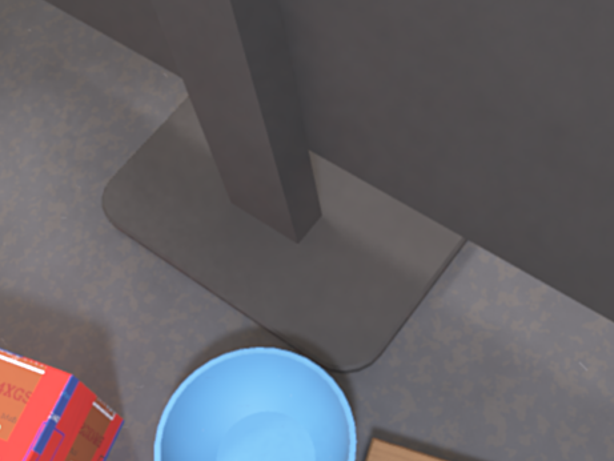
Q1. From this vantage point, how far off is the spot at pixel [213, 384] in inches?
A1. 17.8 in

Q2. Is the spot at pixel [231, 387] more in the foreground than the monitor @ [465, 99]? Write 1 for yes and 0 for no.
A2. 0

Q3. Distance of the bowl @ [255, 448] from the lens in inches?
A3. 17.8 in

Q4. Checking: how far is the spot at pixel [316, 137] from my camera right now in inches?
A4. 17.4 in

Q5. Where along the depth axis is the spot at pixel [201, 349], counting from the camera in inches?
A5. 19.4 in

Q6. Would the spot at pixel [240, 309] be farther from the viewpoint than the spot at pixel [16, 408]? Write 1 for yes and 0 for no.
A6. 1

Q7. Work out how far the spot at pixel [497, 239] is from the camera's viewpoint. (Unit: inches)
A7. 15.7 in

